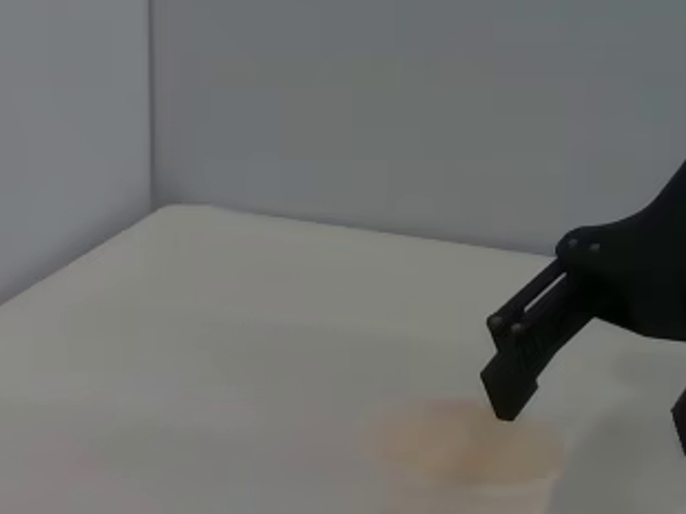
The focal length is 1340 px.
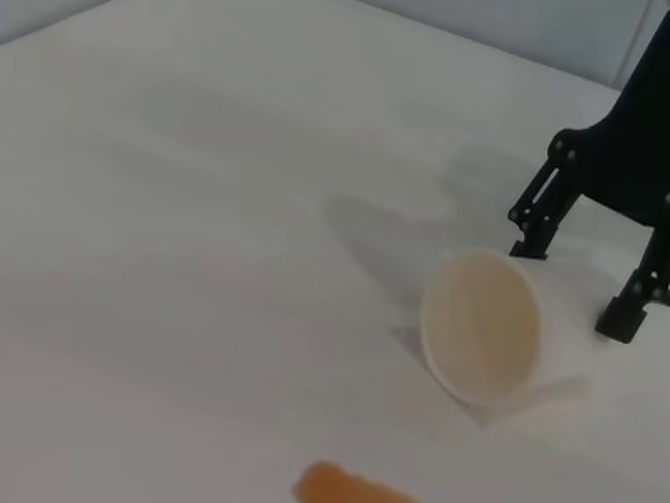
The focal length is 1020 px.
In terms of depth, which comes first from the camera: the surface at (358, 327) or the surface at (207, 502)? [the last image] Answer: The surface at (207, 502)
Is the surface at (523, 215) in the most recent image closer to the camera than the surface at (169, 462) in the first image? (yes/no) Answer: Yes
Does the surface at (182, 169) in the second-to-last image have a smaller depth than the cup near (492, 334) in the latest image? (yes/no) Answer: No
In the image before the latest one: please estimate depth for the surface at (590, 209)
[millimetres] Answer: ~897 millimeters
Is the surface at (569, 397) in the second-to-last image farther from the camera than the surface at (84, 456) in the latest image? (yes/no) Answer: Yes
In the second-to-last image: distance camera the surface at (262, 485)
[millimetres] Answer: ~605 millimeters
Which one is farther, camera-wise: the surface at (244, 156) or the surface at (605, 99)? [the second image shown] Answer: The surface at (605, 99)
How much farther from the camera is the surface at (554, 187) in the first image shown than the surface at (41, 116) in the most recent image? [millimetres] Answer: 292 millimeters
